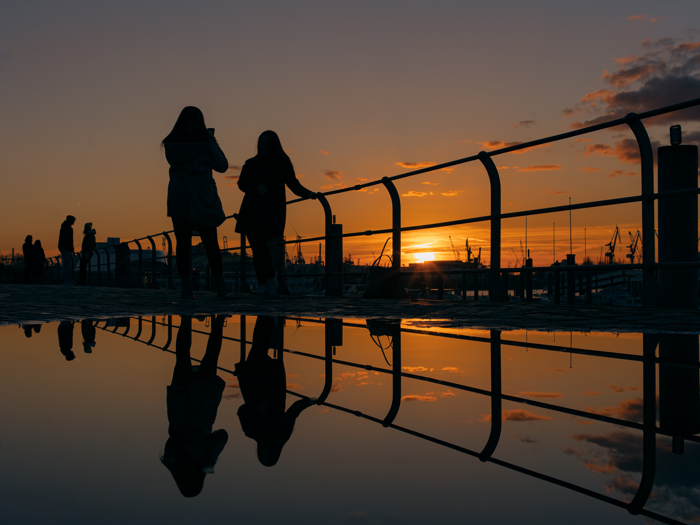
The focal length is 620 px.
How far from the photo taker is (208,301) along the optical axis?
642cm

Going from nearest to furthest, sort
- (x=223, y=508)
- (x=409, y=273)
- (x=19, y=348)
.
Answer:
(x=223, y=508) → (x=19, y=348) → (x=409, y=273)

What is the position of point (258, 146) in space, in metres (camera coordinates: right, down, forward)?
(-0.96, -1.22, 6.59)

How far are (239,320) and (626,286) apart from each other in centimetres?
862

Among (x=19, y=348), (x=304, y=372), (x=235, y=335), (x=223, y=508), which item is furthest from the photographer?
(x=235, y=335)

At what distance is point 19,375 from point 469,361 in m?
1.59

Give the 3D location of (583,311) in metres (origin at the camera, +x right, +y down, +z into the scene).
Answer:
(1.61, 0.34, 4.28)

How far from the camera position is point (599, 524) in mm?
842

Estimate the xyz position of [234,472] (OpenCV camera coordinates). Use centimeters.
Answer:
(-20, 36, 107)

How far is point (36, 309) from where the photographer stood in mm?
5142

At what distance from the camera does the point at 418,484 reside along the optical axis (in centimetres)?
102

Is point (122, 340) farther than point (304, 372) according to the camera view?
Yes

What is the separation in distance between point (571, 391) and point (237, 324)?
258cm

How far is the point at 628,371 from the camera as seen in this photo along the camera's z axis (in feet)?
6.78

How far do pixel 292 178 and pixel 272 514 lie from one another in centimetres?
599

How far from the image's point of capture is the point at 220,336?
330 cm

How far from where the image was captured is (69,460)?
1.14 meters

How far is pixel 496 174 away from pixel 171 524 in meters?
4.63

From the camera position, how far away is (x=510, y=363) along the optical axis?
7.50 feet

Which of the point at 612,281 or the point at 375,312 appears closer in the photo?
the point at 375,312

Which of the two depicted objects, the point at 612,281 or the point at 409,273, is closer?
the point at 409,273

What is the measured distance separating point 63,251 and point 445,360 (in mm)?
14521

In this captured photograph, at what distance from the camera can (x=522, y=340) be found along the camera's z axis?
2.96 meters
